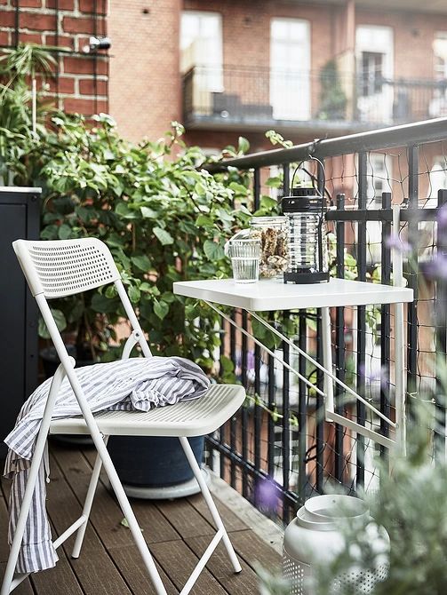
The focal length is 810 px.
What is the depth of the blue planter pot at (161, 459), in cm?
257.2
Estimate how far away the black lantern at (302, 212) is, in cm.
185.4
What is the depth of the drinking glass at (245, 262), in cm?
185.4
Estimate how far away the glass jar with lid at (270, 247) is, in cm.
200.4
